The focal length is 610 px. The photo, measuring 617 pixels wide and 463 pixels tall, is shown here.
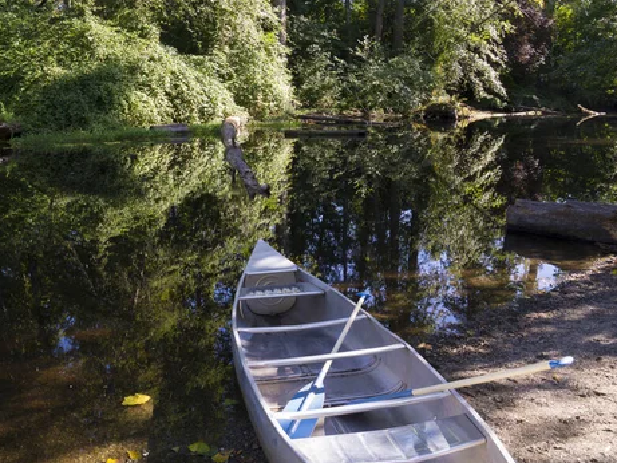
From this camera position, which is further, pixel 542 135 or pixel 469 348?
pixel 542 135

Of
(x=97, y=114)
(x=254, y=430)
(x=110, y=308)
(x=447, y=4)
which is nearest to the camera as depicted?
(x=254, y=430)

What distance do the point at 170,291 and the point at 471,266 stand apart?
353cm

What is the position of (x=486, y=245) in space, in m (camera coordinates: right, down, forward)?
(2.38, 0.19, 8.22)

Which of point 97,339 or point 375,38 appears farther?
point 375,38

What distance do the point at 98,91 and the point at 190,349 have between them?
667 inches

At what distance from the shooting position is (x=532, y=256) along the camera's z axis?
25.2ft

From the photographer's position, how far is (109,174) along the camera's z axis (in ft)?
42.4

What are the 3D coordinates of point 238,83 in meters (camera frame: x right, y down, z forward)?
(-2.86, -6.06, 24.80)

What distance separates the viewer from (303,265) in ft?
24.5

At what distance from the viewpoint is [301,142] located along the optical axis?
2060 centimetres

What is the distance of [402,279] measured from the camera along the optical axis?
271 inches

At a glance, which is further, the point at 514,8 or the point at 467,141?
the point at 514,8

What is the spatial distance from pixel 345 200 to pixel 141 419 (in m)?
7.78

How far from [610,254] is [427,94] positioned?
81.0 feet

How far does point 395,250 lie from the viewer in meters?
8.03

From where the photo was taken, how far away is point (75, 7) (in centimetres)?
2198

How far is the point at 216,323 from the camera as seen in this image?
5.51 m

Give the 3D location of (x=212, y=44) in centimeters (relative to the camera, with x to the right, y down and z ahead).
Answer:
(-397, -769, 2488)

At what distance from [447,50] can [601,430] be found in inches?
1187

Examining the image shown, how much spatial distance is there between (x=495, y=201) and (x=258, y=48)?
55.3ft

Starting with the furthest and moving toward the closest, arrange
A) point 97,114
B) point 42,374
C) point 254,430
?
point 97,114 → point 42,374 → point 254,430

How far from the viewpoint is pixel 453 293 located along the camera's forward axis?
20.9ft
